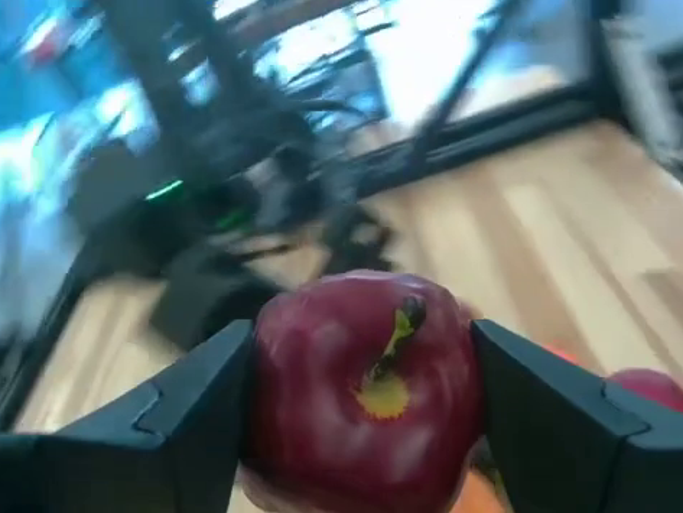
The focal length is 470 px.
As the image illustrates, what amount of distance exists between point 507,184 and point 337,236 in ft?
1.106

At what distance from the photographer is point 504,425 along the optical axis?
0.087 m

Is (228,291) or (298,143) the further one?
(298,143)

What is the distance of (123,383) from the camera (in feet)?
1.635

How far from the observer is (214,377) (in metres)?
0.073

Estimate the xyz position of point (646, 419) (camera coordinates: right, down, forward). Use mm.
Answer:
(41, 22, 63)

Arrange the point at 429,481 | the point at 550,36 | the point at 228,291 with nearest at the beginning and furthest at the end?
1. the point at 429,481
2. the point at 228,291
3. the point at 550,36

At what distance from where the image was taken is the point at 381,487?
81mm

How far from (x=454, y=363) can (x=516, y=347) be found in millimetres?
12

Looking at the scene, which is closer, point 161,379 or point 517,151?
point 161,379

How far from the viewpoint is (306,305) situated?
97 mm

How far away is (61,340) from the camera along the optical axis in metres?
0.602

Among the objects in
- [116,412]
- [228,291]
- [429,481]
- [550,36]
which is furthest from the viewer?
[550,36]

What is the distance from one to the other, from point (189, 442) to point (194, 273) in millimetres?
170

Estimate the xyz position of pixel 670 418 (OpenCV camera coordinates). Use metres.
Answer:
(0.044, 0.022, 0.064)

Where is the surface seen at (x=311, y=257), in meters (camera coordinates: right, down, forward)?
(-0.036, 0.002, 0.543)

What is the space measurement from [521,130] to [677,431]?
0.563 m

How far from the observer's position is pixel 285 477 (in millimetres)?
85

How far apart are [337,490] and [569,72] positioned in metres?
0.616

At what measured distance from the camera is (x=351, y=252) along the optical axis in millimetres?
251

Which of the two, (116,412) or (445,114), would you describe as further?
(445,114)

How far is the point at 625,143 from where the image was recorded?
0.506 m

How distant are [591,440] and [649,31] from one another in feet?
1.833
